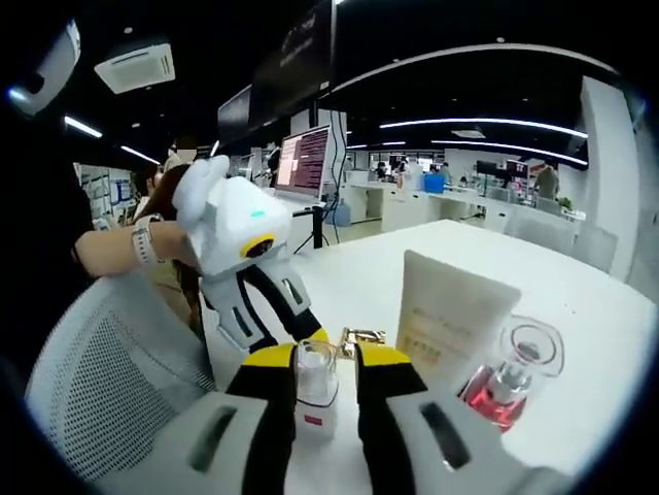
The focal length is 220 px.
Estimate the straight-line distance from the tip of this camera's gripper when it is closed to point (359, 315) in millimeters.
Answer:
229

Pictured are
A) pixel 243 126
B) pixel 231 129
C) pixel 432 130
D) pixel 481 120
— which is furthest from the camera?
pixel 432 130

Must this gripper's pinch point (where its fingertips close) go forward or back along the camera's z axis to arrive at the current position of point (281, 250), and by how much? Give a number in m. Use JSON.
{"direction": "forward", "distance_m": 0.069}

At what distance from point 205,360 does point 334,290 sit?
10.67 inches

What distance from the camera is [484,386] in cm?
6.8

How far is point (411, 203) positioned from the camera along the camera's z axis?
2.65m

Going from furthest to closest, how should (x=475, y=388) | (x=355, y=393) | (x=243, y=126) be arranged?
1. (x=243, y=126)
2. (x=355, y=393)
3. (x=475, y=388)

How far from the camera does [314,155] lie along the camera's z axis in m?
0.61

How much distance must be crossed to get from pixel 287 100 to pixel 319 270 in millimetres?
487

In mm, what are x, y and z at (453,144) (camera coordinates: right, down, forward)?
(3325, -2685, 4548)

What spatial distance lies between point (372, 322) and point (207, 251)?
0.900 feet

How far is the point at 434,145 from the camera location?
4746 mm

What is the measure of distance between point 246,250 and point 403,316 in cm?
10.1

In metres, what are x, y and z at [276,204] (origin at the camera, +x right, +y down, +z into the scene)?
(-0.033, -0.028, 0.139)

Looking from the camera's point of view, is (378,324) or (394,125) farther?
(394,125)

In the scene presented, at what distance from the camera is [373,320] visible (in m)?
0.33

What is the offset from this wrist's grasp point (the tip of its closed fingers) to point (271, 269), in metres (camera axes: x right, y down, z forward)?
(-0.060, -0.035, 0.059)

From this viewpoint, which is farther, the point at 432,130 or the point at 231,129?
the point at 432,130

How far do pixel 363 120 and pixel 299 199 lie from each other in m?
5.06

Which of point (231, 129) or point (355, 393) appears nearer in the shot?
point (355, 393)

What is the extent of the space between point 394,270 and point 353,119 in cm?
527.4

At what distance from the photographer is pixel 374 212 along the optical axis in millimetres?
3845

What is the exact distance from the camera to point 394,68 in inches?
91.88

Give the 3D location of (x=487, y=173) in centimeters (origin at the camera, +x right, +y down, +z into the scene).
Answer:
(355.2, -162.2, 364.0)

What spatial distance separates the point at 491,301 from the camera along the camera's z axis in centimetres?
6.8

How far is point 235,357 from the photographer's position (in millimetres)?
251

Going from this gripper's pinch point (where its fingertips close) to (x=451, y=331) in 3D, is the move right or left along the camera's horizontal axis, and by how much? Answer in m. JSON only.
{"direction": "right", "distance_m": 0.046}
